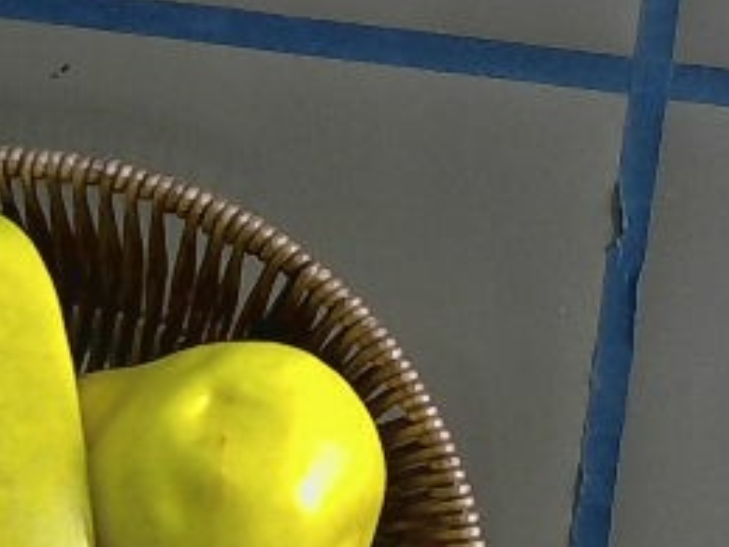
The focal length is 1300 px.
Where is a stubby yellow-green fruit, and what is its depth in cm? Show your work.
Pixel: (231, 509)
Endpoints: (97, 526), (382, 493)
Apparent size = √((382 − 97)² + (526 − 493)²) = 287 px
True size ≈ 6.1 cm
Depth = focal length × true size / apparent size = 1300 × 6.1 / 287 = 27.6 cm
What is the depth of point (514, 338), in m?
0.349
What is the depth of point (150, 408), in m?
0.270
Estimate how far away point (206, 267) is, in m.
0.315
